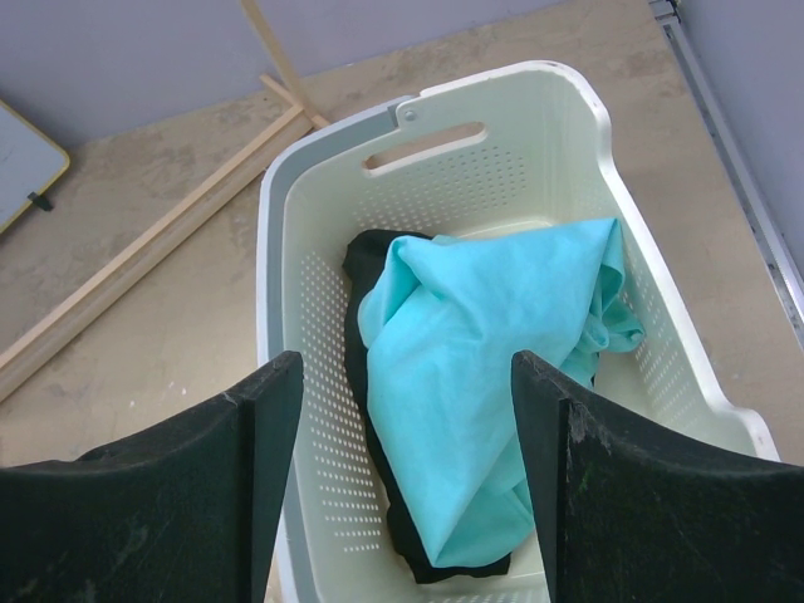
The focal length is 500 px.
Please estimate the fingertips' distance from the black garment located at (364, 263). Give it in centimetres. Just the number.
33.3

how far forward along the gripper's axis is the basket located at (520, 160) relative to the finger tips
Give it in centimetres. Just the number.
30.7

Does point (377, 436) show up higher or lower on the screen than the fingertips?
lower

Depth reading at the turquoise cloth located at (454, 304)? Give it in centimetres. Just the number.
34.3

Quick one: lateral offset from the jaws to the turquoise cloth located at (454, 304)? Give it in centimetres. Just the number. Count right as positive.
3.2

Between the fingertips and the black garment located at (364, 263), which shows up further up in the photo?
the black garment located at (364, 263)

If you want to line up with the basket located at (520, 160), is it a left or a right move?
right

